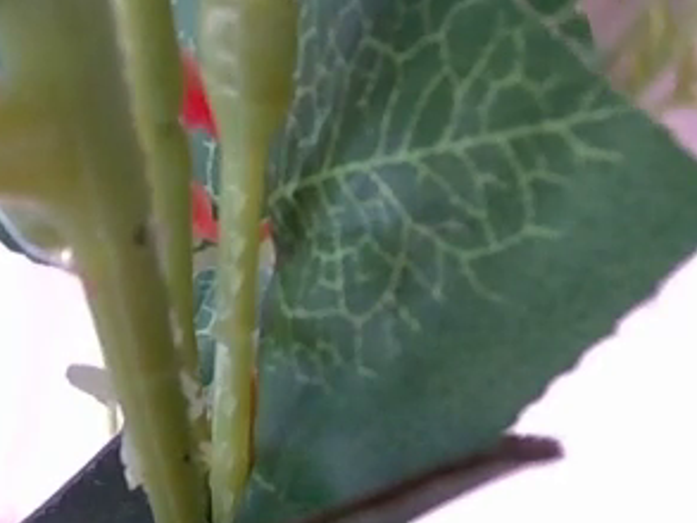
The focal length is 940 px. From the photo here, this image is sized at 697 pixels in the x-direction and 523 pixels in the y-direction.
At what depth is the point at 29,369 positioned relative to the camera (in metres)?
0.471

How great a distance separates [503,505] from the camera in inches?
10.27

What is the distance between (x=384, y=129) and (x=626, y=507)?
176 millimetres

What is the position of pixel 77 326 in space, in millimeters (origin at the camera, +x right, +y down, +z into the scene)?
(-129, 31, 432)

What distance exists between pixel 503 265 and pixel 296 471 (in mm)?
27

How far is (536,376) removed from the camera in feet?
0.254

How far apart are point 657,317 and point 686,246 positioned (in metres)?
0.161

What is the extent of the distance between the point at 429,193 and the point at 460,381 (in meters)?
0.017

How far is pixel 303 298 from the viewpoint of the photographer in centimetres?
9.1

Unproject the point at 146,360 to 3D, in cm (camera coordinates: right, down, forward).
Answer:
(-1.7, 0.8, 7.6)

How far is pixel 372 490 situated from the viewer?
3.26 inches

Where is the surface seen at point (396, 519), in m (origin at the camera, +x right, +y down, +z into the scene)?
(0.004, 0.022, 0.081)

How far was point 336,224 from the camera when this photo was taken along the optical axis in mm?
89

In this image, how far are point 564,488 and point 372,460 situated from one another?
0.578ft

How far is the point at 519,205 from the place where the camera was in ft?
0.261

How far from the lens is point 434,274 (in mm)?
83

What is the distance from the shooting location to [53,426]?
17.88 inches
